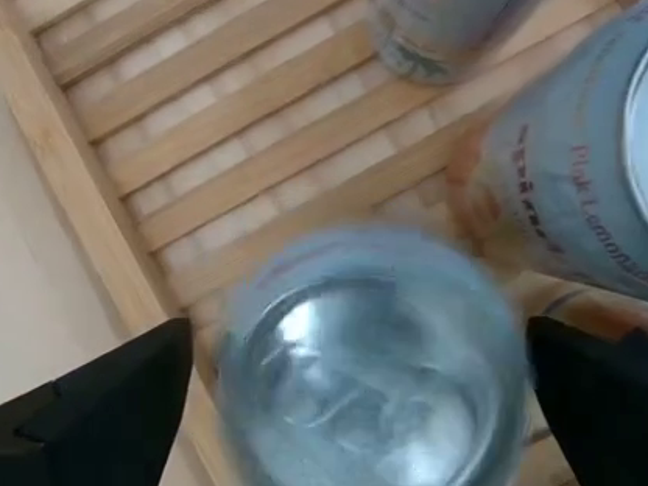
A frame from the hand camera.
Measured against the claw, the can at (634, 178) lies right.
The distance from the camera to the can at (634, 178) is 9 cm.
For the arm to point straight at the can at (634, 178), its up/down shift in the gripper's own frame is 4 cm up.
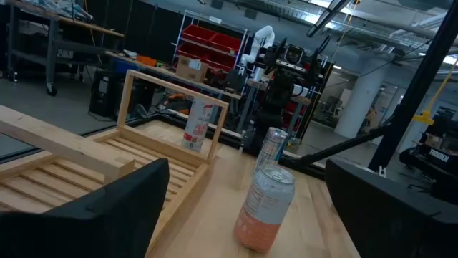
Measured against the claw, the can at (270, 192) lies right.
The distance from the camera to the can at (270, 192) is 32 cm.
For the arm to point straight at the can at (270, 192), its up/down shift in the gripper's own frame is 13 cm down.
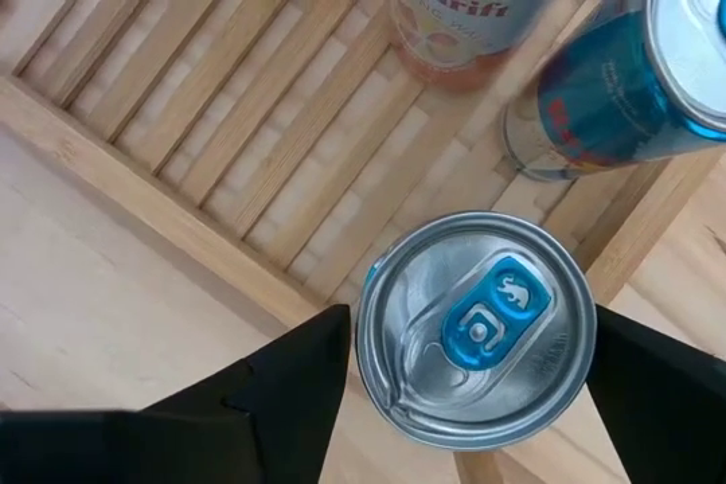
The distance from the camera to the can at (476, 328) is 9 cm.
